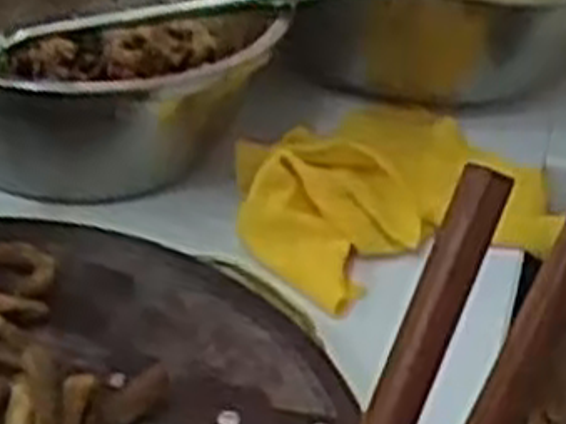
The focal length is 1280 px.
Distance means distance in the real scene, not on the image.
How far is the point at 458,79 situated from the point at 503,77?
0.04 m

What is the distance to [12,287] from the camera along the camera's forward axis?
26.09 inches

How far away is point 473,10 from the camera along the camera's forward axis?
85.8cm

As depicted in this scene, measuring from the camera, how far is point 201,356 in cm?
66.3

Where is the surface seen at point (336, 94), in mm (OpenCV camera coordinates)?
(40, -87, 950)

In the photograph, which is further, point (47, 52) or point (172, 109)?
point (47, 52)

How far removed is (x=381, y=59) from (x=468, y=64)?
0.06m

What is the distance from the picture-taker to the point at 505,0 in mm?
861

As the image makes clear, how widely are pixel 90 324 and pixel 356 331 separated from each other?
0.507ft

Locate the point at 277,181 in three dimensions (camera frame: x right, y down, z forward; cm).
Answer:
(-0.3, -1.9, 77.8)

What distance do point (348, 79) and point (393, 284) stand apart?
0.669ft

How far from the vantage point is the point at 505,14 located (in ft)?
2.83

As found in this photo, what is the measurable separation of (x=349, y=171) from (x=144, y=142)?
0.13m

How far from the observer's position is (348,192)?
79.9 centimetres

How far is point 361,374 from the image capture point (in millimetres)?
685

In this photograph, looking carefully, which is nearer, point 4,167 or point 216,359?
point 216,359

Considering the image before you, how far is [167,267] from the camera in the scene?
0.71 meters

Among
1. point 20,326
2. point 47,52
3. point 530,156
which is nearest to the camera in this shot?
point 20,326

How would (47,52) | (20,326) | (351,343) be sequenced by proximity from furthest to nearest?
(47,52) > (351,343) > (20,326)

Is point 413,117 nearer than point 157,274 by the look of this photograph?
No

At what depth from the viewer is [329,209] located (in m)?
0.79

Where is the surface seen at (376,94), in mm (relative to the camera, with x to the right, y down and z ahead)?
(69, -87, 945)

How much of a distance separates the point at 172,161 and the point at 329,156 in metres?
0.10
